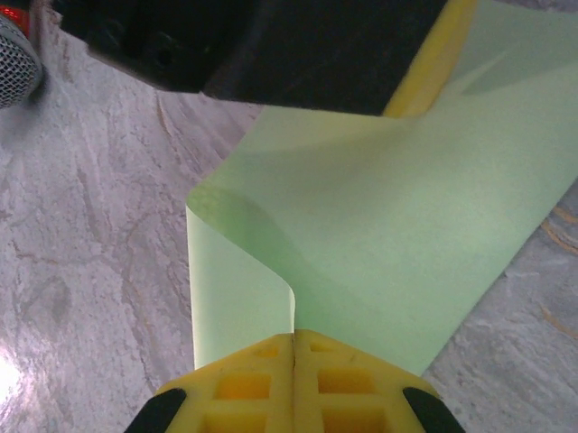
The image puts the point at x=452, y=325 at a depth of 3.7 in.
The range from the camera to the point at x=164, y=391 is 2.5 in.
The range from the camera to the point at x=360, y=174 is 4.4 in.
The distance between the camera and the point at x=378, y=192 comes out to 4.3 in.
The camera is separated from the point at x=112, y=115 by 7.1 in.
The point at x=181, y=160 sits 6.0 in from the camera.
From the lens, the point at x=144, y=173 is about 6.3 in away.
